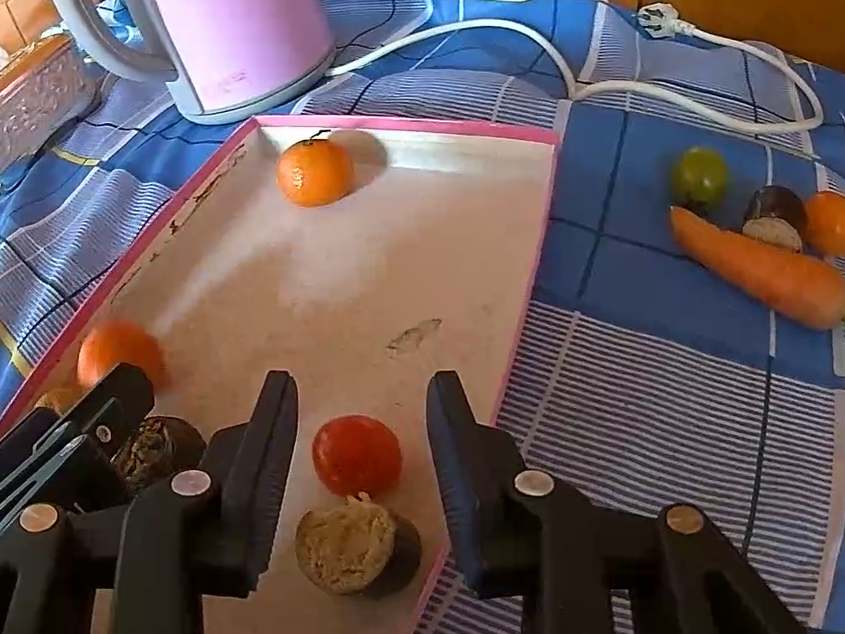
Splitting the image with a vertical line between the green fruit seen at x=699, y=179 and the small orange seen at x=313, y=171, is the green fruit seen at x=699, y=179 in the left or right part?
Right.
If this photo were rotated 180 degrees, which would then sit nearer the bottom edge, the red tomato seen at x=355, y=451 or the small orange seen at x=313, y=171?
The small orange.
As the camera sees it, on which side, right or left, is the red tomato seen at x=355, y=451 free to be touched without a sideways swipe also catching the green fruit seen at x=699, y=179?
Left.
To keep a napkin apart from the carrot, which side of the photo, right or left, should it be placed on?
Left.
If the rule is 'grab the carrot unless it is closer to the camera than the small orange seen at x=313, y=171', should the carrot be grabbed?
No.
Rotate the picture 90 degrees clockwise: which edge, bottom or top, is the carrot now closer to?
Bottom.
